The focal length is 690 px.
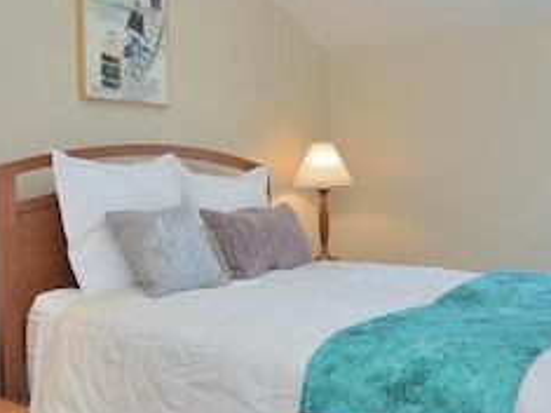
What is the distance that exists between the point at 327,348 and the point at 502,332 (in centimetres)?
43

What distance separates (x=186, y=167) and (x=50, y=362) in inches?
53.4

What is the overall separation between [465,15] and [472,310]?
2.33m

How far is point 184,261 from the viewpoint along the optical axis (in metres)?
2.55

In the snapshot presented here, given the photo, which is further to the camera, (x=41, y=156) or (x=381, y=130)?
(x=381, y=130)

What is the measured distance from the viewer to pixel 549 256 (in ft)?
12.2

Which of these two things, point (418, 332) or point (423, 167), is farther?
point (423, 167)

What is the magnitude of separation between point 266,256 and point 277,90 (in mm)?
1523

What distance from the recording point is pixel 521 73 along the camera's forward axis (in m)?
3.77

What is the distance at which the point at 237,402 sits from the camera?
1.81 metres

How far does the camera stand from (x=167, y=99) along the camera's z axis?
3.44 metres

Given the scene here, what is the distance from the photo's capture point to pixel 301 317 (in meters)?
2.02

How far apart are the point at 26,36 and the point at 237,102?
1.32 metres

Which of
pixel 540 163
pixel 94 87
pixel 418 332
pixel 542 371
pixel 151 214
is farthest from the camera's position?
pixel 540 163

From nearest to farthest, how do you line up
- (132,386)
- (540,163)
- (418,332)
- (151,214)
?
(418,332) < (132,386) < (151,214) < (540,163)

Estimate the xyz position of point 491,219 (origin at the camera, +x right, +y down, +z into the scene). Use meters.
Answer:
(1.22, 0.07, 3.92)

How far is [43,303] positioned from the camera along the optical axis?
8.31 ft

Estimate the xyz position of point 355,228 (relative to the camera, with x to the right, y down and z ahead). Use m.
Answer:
(0.52, 0.14, 4.51)

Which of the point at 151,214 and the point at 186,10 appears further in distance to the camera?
the point at 186,10

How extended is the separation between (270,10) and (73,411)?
268 centimetres

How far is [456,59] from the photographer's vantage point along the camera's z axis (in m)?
4.00

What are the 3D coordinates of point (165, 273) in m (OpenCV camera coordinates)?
(-0.39, 0.24, 2.49)

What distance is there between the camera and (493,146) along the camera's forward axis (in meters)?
3.89
